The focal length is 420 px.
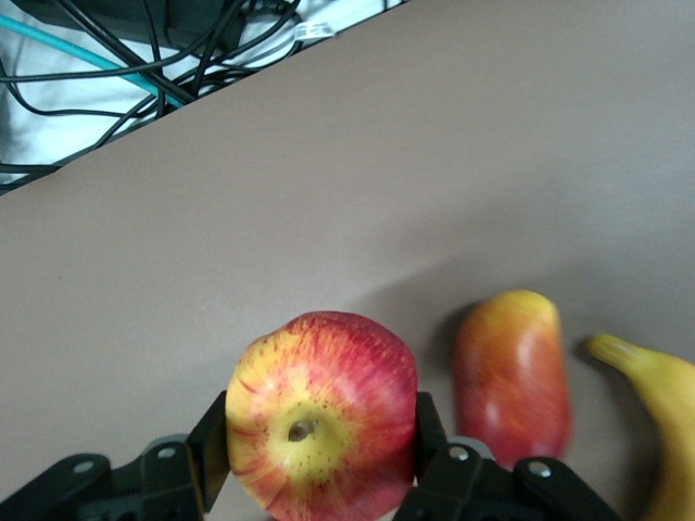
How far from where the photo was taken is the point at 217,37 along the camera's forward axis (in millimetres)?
316

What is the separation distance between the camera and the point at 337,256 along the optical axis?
300 mm

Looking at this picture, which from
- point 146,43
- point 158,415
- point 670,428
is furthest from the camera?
point 146,43

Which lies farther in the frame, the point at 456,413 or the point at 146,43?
the point at 146,43

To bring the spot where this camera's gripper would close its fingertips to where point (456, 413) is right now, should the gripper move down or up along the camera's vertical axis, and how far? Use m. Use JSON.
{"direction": "down", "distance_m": 0.025}

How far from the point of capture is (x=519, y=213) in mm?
285

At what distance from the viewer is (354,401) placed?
124 mm

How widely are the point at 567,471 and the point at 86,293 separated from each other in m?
0.34

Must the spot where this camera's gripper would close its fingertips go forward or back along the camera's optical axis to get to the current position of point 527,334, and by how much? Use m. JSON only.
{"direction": "forward", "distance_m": 0.072}

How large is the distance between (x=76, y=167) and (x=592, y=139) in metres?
0.39

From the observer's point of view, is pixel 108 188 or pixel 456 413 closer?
pixel 456 413

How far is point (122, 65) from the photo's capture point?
33.7cm

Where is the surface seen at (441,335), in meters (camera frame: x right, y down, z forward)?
(0.062, 0.048, 0.287)

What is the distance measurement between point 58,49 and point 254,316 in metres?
0.27

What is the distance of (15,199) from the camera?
1.110 ft

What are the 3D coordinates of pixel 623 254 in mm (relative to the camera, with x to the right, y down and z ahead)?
(180, -7, 275)

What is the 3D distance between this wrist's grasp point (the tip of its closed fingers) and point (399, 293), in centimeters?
14.2

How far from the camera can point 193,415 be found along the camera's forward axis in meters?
0.31

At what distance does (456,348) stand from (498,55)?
205 millimetres

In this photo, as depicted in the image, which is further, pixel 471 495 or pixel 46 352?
pixel 46 352

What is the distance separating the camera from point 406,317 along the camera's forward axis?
291 mm

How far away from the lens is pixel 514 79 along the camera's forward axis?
11.41 inches

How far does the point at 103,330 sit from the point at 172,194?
0.384 ft

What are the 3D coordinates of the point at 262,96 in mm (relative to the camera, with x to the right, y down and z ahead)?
(-67, -127, 315)

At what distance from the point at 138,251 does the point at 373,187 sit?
0.609ft

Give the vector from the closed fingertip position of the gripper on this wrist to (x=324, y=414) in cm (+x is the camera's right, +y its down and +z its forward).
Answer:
(0.2, -1.8, -4.0)

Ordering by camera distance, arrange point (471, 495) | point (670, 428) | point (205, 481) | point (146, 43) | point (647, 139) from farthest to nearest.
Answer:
point (146, 43) → point (647, 139) → point (670, 428) → point (205, 481) → point (471, 495)
